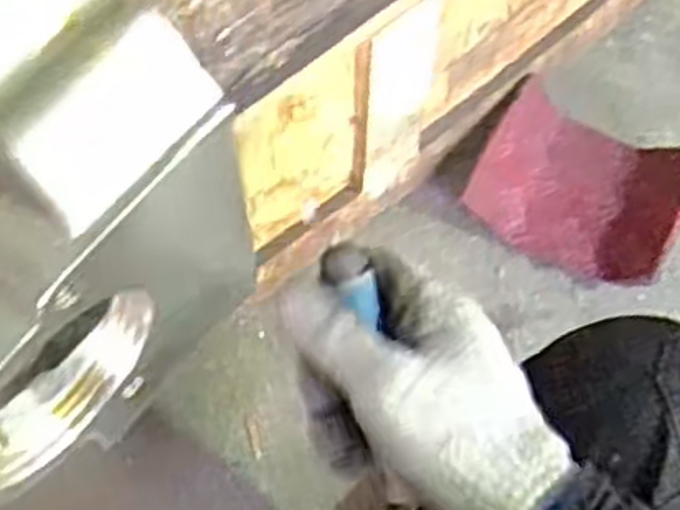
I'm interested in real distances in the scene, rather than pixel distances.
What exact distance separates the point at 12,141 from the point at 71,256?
0.033 metres

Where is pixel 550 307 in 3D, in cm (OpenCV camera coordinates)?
(20.5, 5.1, 103.6)

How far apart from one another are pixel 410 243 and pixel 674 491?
624 millimetres

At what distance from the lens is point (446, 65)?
0.912m

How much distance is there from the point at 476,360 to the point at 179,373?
584 mm

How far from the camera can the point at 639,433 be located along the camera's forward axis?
45.6 centimetres

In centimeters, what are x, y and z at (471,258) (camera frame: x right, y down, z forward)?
(13.1, 0.3, 106.2)

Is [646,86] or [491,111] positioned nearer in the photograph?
[491,111]

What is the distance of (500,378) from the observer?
1.333 ft

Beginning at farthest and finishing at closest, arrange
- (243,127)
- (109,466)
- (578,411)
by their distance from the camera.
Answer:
(109,466), (243,127), (578,411)

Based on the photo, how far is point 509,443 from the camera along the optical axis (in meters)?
0.391

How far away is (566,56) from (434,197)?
7.94 inches

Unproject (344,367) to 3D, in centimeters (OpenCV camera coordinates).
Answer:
(0.2, 4.3, 40.6)

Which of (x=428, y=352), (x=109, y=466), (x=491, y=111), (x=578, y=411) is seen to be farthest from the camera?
(x=491, y=111)

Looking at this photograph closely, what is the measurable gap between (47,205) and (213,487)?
69.4 centimetres

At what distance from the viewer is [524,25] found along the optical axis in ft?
3.244

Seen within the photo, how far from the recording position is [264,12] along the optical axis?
0.488 meters

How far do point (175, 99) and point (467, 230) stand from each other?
0.801 meters

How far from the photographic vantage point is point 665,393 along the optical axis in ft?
1.517

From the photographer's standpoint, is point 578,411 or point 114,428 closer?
point 578,411

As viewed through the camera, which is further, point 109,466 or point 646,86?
point 646,86

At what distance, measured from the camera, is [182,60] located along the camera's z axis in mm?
279

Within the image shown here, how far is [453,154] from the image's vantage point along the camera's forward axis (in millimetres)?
1048
